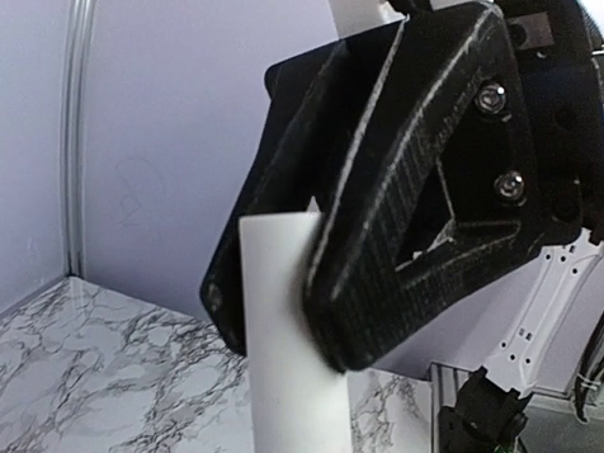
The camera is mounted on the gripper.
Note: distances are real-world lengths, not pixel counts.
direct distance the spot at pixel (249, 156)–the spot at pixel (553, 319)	19 inches.
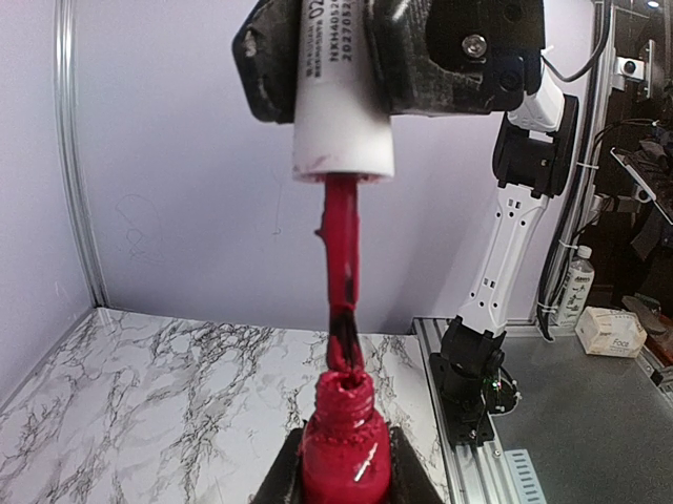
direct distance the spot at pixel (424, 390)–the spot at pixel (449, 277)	9 inches.
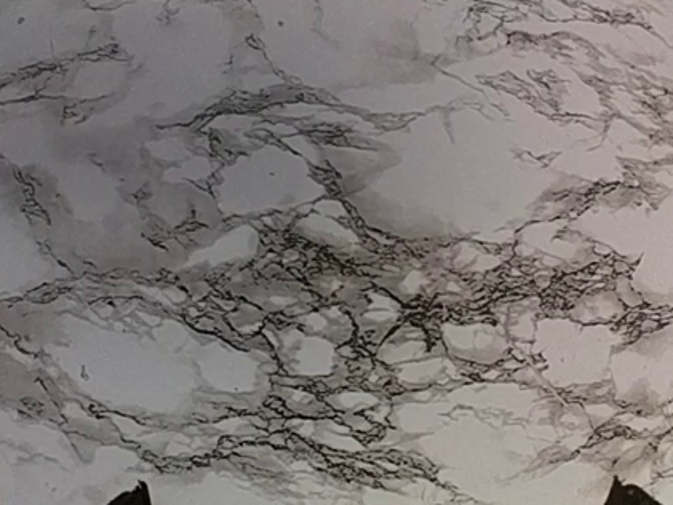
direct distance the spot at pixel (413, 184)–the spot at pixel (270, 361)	5 inches.
